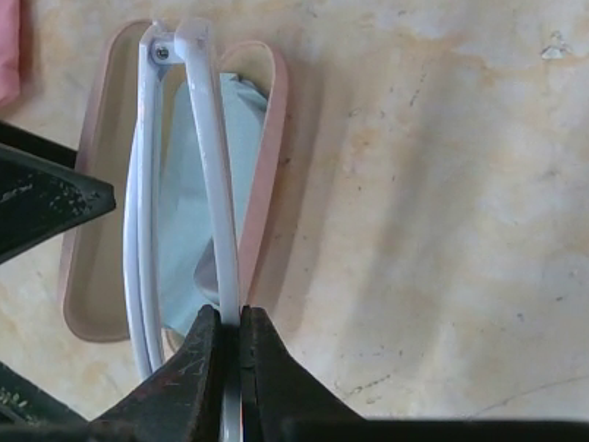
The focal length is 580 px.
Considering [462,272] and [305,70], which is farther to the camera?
[305,70]

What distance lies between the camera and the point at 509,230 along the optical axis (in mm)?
251

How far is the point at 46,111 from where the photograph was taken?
361 millimetres

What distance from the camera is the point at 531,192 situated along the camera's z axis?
0.247m

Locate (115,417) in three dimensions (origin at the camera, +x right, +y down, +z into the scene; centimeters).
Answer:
(-2.4, 2.7, 7.5)

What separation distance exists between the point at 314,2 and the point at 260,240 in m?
0.122

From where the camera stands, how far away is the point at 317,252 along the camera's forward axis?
285 millimetres

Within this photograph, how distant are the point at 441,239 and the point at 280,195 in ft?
0.270

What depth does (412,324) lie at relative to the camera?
26.5 cm

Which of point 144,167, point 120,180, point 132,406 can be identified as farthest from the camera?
point 120,180

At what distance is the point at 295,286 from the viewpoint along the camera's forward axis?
0.948 ft

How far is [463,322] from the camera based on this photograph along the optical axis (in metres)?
0.256

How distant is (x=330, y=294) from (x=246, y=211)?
58 mm

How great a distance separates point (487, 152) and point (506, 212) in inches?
1.07

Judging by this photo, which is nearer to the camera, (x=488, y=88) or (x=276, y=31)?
(x=488, y=88)

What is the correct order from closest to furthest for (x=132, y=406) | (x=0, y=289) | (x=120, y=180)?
(x=132, y=406)
(x=120, y=180)
(x=0, y=289)

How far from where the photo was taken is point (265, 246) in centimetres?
29.6

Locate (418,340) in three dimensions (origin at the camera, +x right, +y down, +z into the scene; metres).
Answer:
(0.056, 0.054, 0.264)

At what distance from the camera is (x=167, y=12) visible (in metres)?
0.325

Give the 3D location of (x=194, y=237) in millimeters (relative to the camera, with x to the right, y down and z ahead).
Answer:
(-53, 9, 297)

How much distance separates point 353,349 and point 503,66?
14.3 centimetres

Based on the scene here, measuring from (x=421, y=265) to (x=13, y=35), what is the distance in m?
0.289

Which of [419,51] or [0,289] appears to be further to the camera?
[0,289]
